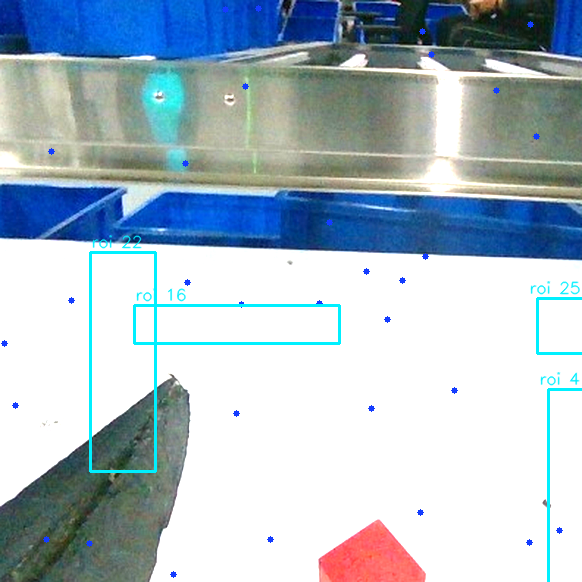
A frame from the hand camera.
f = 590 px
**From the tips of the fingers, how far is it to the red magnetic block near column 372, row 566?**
182mm

